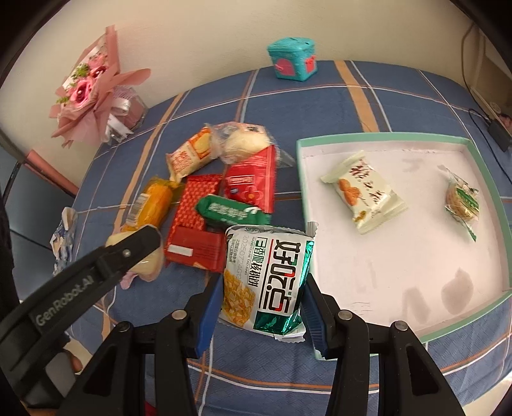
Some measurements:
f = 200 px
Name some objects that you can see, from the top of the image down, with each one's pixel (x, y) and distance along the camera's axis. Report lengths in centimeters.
1. wrapped white bread: [234, 142]; 20.5 cm
2. cream snack package: [195, 153]; 25.9 cm
3. red snack package: [252, 180]; 19.3 cm
4. red snack package: [196, 187]; 25.4 cm
5. cream snack package: [372, 201]; 17.3 cm
6. orange snack package: [151, 206]; 23.2 cm
7. green snack package: [218, 211]; 19.0 cm
8. red snack package: [204, 250]; 20.0 cm
9. cream snack package: [267, 268]; 10.6 cm

